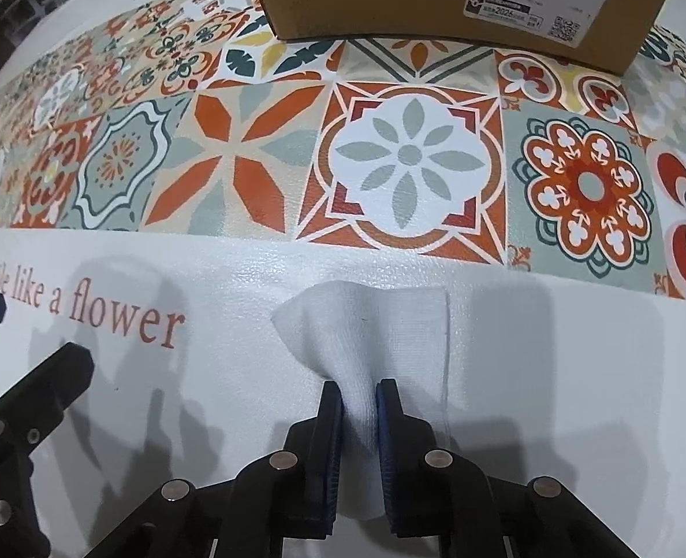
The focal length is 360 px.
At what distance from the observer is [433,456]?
0.238 feet

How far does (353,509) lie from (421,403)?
4.9cm

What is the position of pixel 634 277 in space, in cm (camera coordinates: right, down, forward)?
(13.1, -0.3, 12.1)

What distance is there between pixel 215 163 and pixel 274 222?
53 millimetres

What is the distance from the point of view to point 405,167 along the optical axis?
0.497ft

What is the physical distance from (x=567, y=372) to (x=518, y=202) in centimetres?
7.5

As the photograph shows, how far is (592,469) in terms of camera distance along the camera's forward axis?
4.08 inches

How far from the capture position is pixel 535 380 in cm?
11.9

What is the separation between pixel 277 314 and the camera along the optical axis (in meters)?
0.141

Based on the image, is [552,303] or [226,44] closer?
[552,303]

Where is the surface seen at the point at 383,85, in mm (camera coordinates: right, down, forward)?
(20, -103, 168)

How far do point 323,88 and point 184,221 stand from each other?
0.100m

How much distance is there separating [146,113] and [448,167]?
196 millimetres

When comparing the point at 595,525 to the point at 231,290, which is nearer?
the point at 595,525

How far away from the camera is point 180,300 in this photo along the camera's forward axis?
151 millimetres

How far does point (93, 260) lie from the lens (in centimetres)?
16.8

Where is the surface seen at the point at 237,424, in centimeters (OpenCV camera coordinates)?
(-4.4, 5.9, 13.2)

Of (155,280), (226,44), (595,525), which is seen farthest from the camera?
(226,44)

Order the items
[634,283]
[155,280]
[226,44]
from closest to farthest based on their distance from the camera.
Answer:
[634,283] → [155,280] → [226,44]

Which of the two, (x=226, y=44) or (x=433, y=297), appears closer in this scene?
(x=433, y=297)

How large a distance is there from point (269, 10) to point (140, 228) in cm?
14.5

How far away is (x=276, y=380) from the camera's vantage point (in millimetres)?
135

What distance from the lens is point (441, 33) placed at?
0.167 meters
